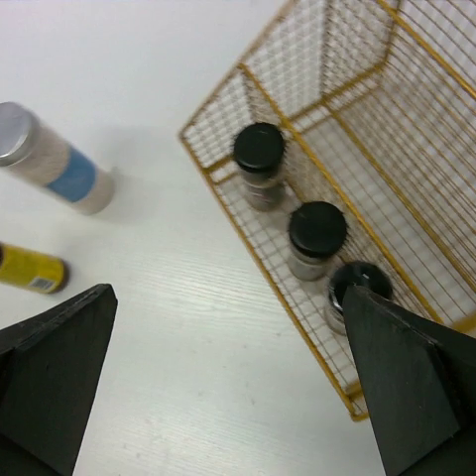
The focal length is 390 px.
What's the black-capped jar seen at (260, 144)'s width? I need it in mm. 32 mm
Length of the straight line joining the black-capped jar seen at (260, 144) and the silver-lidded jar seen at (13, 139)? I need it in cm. 21.2 cm
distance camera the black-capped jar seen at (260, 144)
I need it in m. 0.287 m
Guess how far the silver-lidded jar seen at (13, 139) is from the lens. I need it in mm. 330 mm
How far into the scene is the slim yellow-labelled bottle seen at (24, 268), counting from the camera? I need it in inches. 15.1 in
